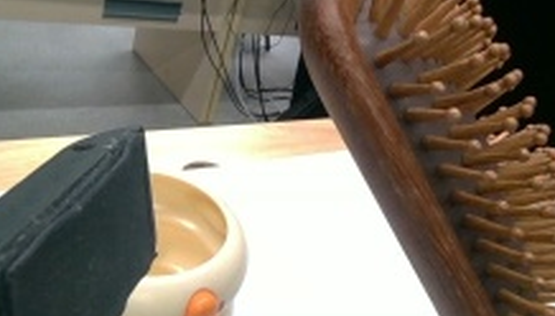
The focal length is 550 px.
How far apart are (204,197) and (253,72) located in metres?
1.643

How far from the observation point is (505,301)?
0.129m

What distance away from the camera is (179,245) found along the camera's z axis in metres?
0.291

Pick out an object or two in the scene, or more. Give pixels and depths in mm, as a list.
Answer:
- hairbrush (416, 179): 115 mm
- cream ringed bowl (189, 279): 244 mm

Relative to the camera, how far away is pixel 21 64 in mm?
1859

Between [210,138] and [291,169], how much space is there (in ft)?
0.318

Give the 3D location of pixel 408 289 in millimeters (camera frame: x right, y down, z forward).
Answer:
(102, 101, 428)

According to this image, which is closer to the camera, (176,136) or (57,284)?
(57,284)

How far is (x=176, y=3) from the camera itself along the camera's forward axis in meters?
1.555

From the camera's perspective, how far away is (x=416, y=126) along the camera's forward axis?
0.118 metres

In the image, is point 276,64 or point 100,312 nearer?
point 100,312

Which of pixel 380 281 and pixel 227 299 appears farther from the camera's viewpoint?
pixel 380 281

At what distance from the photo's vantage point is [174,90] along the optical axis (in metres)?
1.955

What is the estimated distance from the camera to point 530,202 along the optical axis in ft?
0.423

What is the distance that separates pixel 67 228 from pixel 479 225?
3.45 inches

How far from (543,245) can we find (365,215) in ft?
1.217

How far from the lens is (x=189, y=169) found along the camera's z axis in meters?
0.494

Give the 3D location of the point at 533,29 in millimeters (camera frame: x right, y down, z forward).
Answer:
(626, -313, 1269)
